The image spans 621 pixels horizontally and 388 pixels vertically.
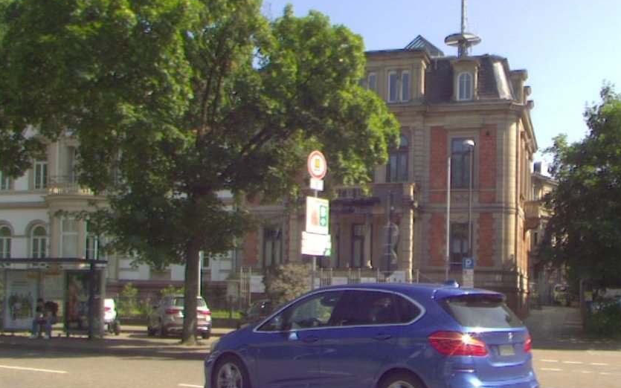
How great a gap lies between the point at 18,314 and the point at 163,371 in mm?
11957

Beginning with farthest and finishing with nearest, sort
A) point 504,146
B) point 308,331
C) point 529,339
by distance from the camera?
point 504,146
point 308,331
point 529,339

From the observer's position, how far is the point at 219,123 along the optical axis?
21.2 metres

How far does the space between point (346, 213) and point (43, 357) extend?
21.2m

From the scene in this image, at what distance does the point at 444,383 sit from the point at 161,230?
13.5 meters

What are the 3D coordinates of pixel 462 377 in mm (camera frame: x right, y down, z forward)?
(1455, 1671, 6733)

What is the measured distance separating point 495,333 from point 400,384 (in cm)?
115

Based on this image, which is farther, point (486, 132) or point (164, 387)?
point (486, 132)

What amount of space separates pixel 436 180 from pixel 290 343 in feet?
97.5

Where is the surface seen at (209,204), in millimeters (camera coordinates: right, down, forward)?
(-2470, 268, 18502)

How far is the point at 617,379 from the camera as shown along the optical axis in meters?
13.4

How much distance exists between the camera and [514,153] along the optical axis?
119 feet

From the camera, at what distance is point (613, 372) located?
14895 mm

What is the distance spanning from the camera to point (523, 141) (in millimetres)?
37862

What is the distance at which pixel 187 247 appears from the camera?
20.6 meters

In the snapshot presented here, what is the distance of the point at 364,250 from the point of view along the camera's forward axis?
3788cm

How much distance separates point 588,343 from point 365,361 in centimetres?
2328

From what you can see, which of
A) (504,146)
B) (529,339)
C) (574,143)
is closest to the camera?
(529,339)

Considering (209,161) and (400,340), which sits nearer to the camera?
(400,340)

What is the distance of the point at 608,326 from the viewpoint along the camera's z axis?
28592 millimetres

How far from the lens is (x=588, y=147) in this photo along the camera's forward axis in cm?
2829

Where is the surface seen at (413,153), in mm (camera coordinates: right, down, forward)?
(5326, -1985, 37439)

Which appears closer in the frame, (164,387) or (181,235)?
(164,387)
